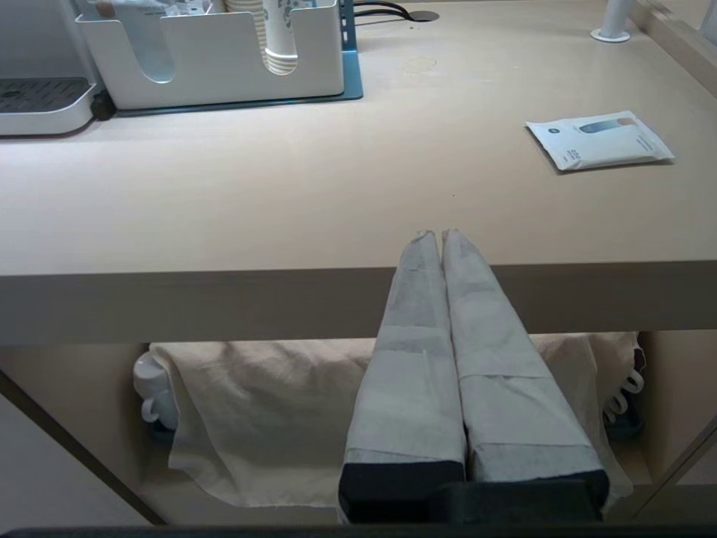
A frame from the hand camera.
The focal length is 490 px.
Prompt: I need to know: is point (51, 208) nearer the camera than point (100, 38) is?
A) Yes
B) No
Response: A

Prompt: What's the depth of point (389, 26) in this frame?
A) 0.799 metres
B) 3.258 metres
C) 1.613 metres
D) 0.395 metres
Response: A

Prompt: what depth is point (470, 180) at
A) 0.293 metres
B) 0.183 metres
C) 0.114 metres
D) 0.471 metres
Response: D

